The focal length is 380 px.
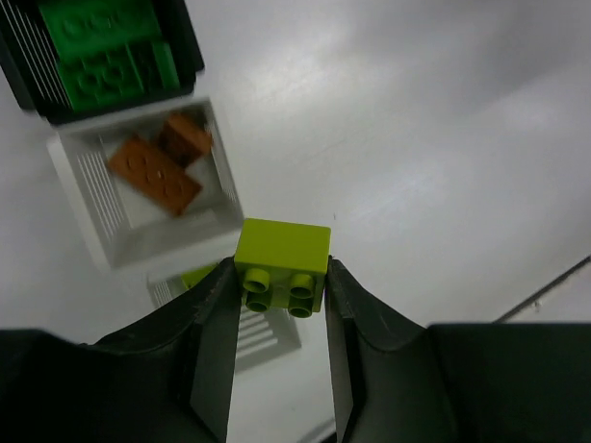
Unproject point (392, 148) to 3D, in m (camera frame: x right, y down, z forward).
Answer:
(0.089, -0.068, 0.347)

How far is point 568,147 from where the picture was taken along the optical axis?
408mm

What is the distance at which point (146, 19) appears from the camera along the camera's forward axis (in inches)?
9.51

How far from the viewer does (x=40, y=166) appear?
26.9 cm

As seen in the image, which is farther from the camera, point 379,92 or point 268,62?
point 379,92

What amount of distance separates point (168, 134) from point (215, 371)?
187 millimetres

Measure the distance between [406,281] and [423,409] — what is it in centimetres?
35.4

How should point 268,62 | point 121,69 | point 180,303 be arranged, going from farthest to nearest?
point 268,62 > point 121,69 > point 180,303

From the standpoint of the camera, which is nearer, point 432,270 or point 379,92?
point 379,92

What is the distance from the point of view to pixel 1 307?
11.03 inches

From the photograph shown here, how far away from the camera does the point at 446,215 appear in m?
0.378

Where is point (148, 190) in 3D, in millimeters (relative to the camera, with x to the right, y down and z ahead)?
(-110, -23, 283)

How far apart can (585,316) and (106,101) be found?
1.869 feet

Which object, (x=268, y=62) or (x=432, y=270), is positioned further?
(x=432, y=270)

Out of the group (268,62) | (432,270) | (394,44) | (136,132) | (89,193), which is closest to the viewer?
(89,193)

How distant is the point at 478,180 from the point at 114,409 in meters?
0.397

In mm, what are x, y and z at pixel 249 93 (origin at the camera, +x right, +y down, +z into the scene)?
(-36, -102, 301)

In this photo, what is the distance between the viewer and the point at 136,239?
10.01 inches

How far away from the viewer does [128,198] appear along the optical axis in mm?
288

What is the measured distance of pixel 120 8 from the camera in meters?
0.237

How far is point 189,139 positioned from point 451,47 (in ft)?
0.859

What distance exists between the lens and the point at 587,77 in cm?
39.7

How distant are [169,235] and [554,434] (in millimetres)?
238
